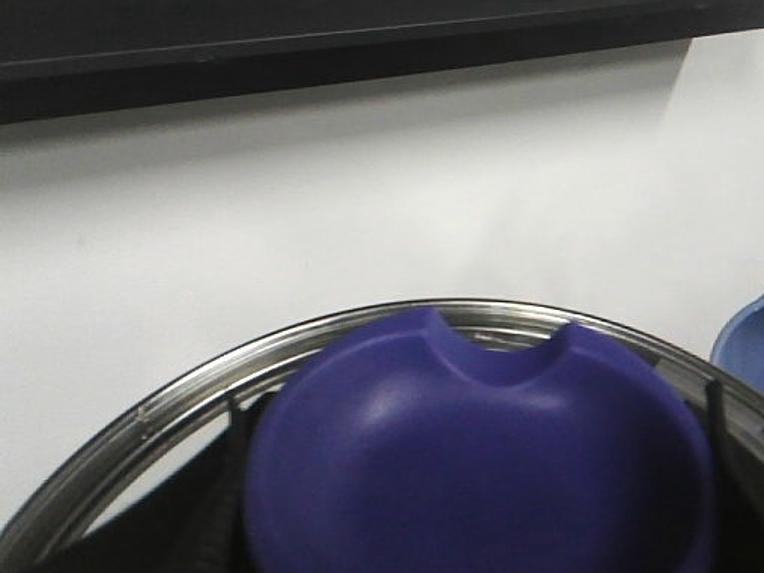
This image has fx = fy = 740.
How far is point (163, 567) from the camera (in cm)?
6.5
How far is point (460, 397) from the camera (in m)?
0.095
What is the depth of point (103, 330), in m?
0.375
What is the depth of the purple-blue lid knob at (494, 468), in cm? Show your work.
Physical size: about 5.3 cm
Edges: (248, 468), (710, 468)
Size in the image = 710 - 248 = 462 px
Distance from the camera = focal length * physical size / size in the image = 740 * 5.3 / 462 = 8.5 cm
